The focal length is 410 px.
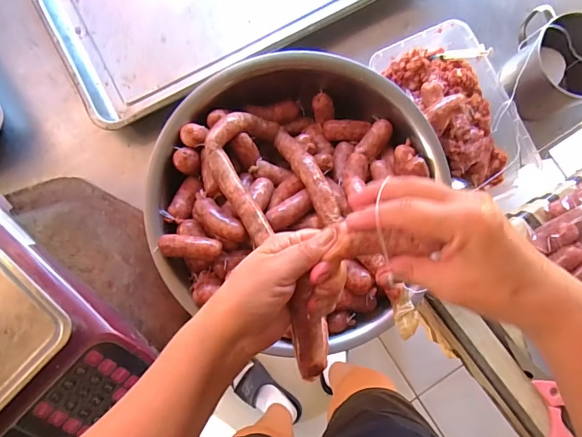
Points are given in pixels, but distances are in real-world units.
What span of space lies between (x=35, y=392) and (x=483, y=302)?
439mm

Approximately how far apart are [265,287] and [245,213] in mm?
199

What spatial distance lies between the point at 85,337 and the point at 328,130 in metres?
0.395

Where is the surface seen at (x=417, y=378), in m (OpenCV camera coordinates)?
(0.370, 0.468, 1.188)

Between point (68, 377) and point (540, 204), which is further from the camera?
point (540, 204)

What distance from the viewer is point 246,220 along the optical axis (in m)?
0.481

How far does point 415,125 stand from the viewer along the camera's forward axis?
0.524m

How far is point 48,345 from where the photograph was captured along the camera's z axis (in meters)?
0.408

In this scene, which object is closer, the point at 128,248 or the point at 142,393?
the point at 142,393

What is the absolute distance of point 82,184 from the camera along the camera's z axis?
541 millimetres

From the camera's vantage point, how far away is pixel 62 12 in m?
0.653

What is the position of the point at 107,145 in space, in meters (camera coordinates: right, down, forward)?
(-0.285, -0.113, 0.645)

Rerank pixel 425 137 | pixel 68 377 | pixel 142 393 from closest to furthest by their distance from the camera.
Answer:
pixel 142 393, pixel 68 377, pixel 425 137

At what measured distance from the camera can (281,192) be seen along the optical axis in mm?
526

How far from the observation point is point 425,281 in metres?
0.283

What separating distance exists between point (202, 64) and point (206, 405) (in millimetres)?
519

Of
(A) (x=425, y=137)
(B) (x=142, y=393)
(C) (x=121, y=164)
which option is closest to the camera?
(B) (x=142, y=393)

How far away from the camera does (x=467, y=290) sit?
10.38 inches

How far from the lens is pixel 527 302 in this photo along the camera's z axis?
252 millimetres

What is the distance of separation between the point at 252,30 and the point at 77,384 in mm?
545

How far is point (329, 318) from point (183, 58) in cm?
45.6

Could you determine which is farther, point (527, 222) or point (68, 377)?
point (527, 222)

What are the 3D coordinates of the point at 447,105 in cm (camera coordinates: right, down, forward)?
(20.8, -15.0, 53.6)
